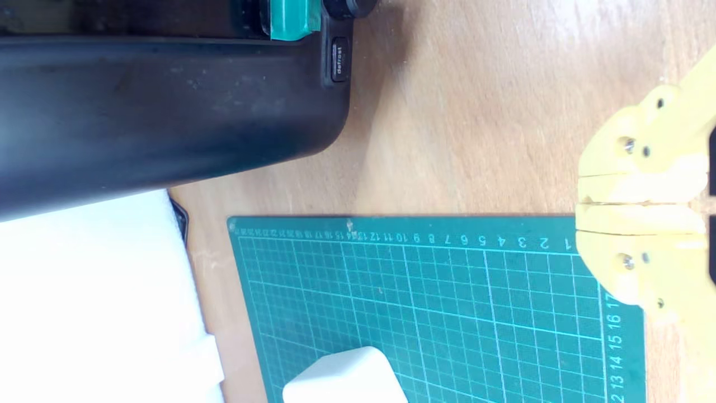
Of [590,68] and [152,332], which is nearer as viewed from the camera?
[590,68]

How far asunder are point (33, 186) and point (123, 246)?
36.8 cm

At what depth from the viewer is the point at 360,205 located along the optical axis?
0.354 m

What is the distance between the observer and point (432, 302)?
12.88 inches

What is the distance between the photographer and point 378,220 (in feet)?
1.123

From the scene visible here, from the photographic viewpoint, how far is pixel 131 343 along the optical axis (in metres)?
0.518

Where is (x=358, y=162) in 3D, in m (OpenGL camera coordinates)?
(0.010, 0.041, -0.344)

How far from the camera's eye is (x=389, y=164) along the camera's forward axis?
1.062ft

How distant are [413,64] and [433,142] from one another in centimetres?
5.6

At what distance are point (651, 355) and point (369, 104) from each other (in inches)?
9.55

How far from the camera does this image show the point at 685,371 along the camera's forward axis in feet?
0.733

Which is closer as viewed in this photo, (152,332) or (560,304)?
(560,304)

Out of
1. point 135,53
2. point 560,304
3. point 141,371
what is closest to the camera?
point 135,53

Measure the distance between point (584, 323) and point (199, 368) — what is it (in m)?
0.499

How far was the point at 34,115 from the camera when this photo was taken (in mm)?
160

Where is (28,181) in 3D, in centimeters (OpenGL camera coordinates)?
(-12.9, 1.2, -16.9)

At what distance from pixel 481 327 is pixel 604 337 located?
0.257 feet

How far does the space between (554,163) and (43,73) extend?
253mm

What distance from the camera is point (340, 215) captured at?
1.225 feet

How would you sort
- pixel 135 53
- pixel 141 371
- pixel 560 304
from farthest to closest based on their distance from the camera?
pixel 141 371
pixel 560 304
pixel 135 53

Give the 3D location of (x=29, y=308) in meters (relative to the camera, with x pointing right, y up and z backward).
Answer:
(-0.331, -0.101, -0.433)

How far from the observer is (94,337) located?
485mm

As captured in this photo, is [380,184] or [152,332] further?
[152,332]
